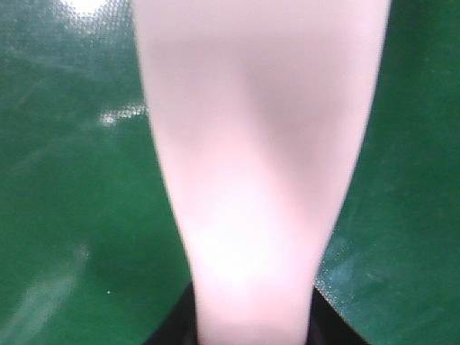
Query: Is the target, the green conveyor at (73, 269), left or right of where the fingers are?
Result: left
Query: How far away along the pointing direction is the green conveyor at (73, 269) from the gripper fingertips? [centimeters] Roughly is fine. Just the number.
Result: 4
